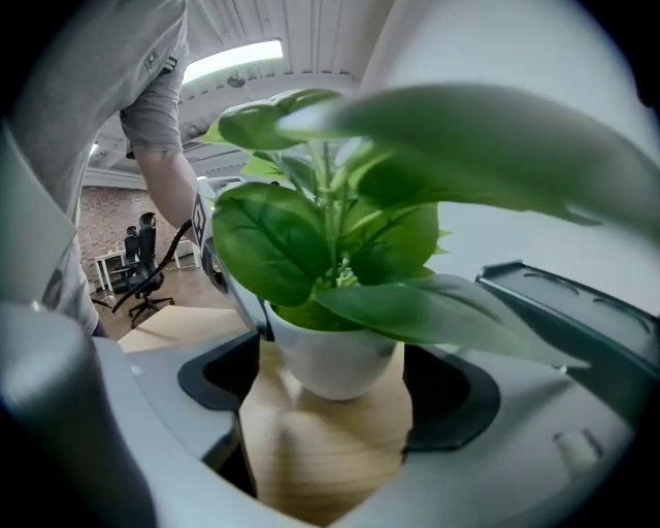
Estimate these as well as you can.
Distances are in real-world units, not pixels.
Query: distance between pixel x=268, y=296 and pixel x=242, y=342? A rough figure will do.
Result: 0.03m or so.
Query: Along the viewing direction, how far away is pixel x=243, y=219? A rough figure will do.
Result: Roughly 0.09m from the viewpoint.
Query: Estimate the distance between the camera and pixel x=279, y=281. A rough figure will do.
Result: Looks like 0.09m.
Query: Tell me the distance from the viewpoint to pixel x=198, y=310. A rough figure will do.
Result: The camera is 0.21m from pixel x=198, y=310.
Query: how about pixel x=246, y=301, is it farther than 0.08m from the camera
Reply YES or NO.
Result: YES.
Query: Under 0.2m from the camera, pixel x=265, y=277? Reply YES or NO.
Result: YES.
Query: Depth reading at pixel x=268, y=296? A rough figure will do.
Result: Estimated at 0.09m.
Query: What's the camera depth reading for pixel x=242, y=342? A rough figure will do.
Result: It's about 0.08m away.
